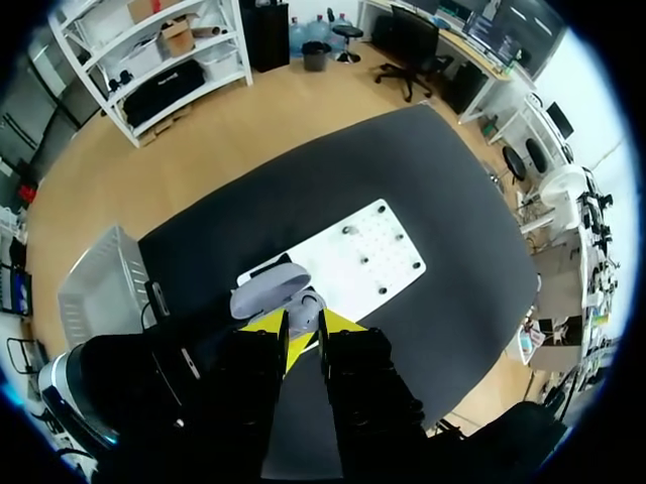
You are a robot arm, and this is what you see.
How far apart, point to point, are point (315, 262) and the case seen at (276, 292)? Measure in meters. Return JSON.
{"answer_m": 0.239}

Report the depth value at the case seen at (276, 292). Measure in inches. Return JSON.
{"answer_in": 4.3}

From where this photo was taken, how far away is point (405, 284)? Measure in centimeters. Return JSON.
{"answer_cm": 34.0}

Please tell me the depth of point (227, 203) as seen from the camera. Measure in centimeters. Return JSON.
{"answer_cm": 37.8}

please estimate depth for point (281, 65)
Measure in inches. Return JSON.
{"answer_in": 62.8}

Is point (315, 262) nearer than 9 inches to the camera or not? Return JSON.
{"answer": false}

